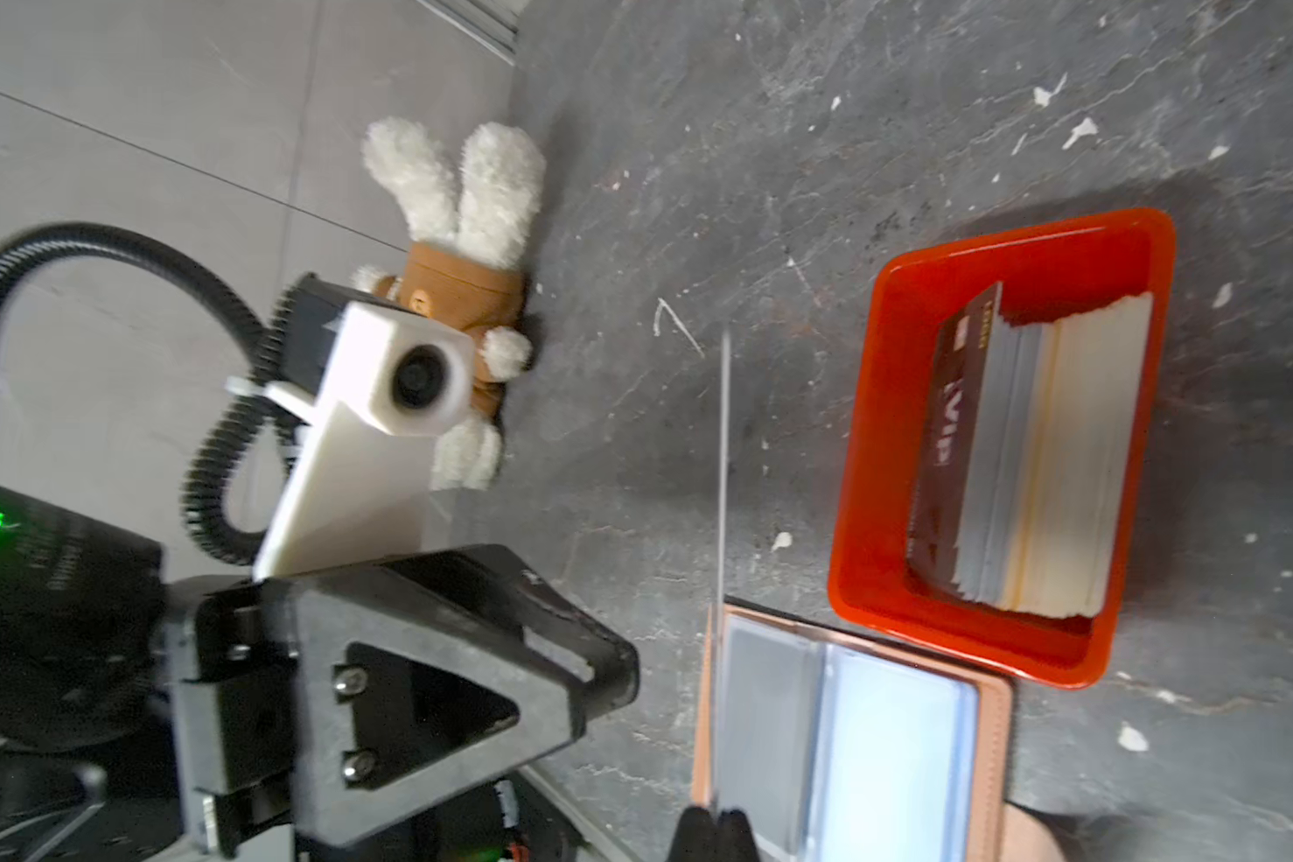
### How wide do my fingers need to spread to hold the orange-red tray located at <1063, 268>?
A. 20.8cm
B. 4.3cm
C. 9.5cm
C

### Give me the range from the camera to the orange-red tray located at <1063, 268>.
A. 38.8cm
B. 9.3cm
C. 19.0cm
C

